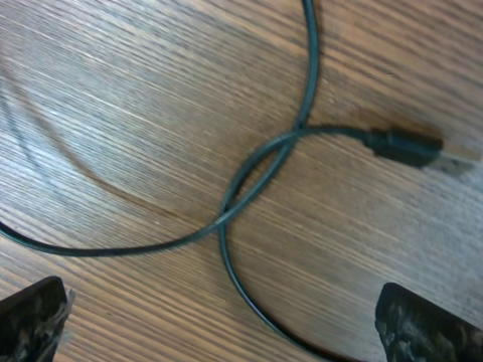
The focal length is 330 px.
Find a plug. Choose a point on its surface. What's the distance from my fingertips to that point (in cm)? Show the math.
Where the fingertips would meet: at (222, 297), depth ≈ 9.5 cm
Plug: at (419, 150), depth ≈ 11.4 cm
Forward = object depth - fingertip depth = 11.4 - 9.5 = 1.9 cm
Right of the fingertips ≈ 6.9 cm
Down from the fingertips ≈ -4.5 cm
Straight-line distance = √(forward² + right² + down²) = √(1.9² + 6.9² + (-4.5)²) = 8.5 cm
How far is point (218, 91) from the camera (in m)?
0.122
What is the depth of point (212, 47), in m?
0.117
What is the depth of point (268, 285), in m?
0.154
